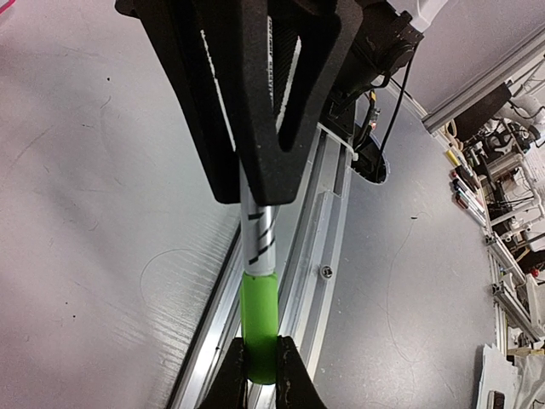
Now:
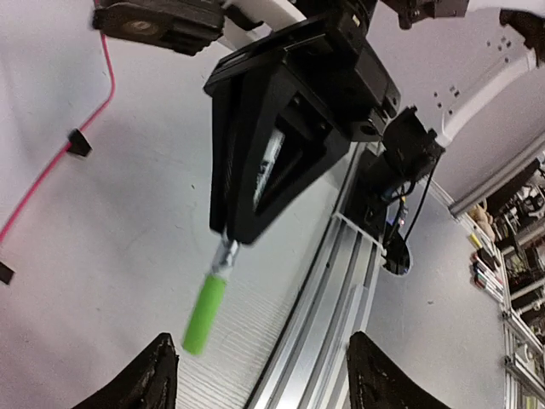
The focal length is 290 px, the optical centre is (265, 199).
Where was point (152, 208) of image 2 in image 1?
[55, 107]
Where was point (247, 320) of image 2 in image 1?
[178, 240]
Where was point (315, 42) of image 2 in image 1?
moved
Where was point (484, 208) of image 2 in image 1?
[453, 134]
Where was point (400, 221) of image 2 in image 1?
[371, 123]
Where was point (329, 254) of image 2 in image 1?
hidden
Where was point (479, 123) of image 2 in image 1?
[454, 29]
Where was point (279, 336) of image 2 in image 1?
[225, 259]
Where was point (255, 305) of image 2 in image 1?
[189, 218]
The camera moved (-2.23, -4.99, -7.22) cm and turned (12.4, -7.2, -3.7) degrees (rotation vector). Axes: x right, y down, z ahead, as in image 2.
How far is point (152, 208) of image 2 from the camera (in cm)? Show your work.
In image 1: (55, 107)
Lens distortion: too large to triangulate
Depth by eye ≈ 28.7 cm
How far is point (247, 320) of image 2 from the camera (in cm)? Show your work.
In image 1: (178, 240)
Lens distortion: too large to triangulate
Depth by eye ≈ 26.4 cm
